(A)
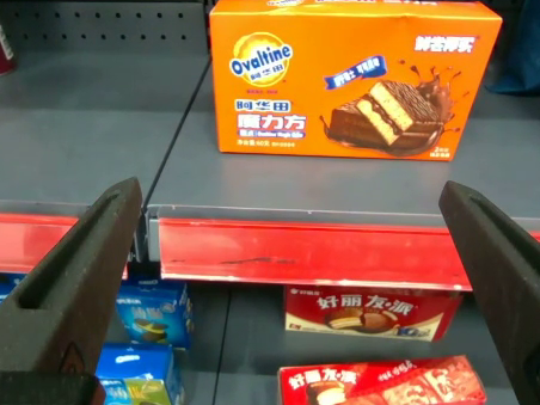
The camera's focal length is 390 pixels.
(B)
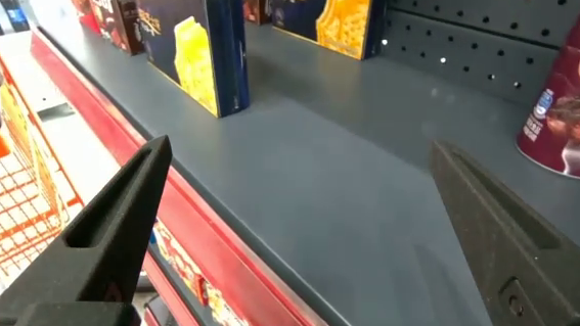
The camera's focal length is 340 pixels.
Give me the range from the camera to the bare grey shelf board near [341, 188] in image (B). Around 27.5 cm.
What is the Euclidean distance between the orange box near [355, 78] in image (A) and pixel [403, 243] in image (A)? Around 11.6 cm.
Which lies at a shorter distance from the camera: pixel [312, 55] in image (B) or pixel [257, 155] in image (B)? Pixel [257, 155] in image (B).
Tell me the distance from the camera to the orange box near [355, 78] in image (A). Around 26.8 cm.
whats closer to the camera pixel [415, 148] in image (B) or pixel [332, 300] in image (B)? Pixel [332, 300] in image (B).
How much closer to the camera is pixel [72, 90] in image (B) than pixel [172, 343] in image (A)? 20.3 cm.
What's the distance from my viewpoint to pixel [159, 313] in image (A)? Around 58.3 cm.
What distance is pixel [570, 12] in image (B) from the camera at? Around 32.5 cm.
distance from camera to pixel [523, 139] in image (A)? Around 32.6 cm.
